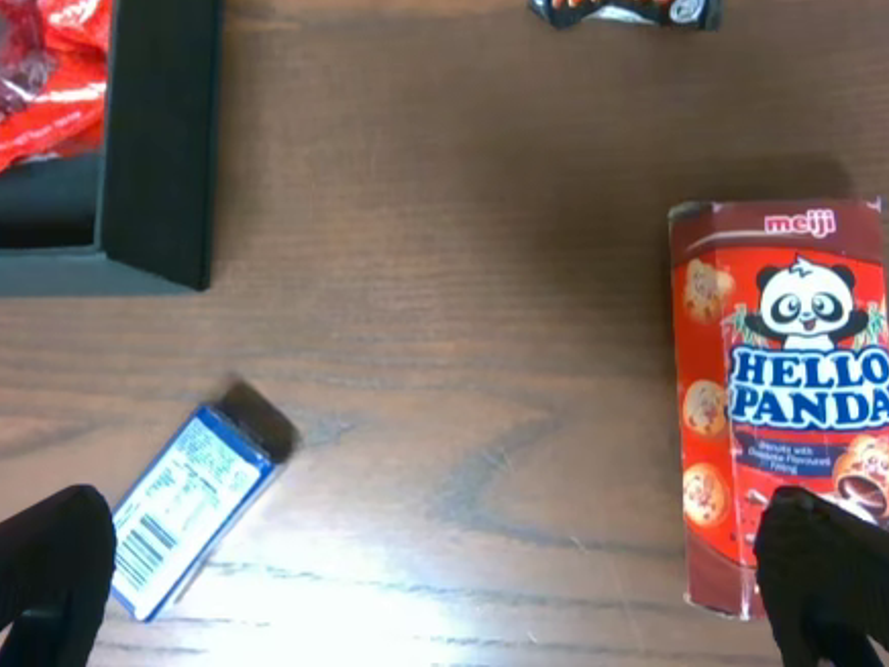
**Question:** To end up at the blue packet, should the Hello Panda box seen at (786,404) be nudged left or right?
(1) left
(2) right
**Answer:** 1

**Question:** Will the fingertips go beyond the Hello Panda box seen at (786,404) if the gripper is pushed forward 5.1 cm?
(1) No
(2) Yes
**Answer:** 1

